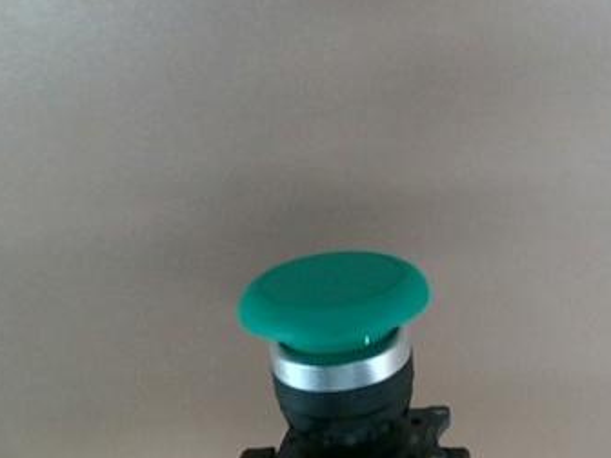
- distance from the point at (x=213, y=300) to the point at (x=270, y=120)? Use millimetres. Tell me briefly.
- It comes to 107 millimeters.
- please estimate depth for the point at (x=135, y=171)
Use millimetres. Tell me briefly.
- 366 millimeters.
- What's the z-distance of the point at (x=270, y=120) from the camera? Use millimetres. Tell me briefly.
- Somewhere near 335 millimeters.
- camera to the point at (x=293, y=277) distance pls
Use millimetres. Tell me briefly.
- Somewhere near 151 millimeters.
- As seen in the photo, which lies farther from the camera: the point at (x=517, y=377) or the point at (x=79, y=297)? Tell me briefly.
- Probably the point at (x=79, y=297).
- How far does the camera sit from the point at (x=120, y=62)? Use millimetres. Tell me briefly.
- 345 millimeters, roughly.
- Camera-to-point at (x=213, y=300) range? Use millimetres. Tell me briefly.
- Roughly 385 millimeters from the viewpoint.
